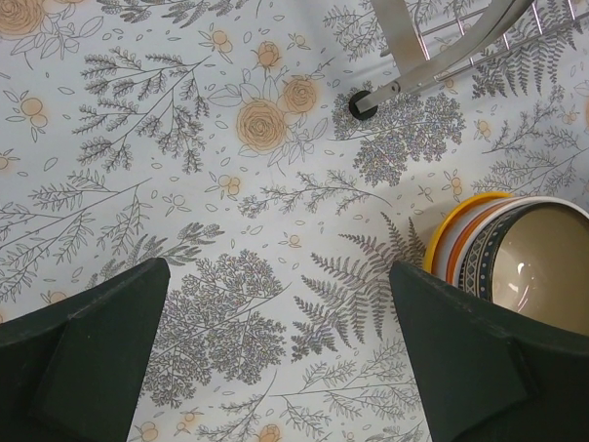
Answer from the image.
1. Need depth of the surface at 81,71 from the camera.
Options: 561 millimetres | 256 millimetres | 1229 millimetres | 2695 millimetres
256 millimetres
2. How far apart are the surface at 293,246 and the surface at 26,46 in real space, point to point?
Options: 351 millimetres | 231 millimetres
231 millimetres
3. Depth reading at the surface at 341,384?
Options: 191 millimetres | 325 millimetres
325 millimetres
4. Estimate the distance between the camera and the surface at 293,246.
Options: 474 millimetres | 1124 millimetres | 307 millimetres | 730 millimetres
307 millimetres
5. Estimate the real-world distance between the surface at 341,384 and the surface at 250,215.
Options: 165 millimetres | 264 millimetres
165 millimetres
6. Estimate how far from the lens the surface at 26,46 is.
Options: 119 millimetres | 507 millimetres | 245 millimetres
245 millimetres
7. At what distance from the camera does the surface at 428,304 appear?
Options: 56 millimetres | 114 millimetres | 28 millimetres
114 millimetres
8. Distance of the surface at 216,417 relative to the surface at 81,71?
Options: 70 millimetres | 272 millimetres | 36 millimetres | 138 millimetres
272 millimetres
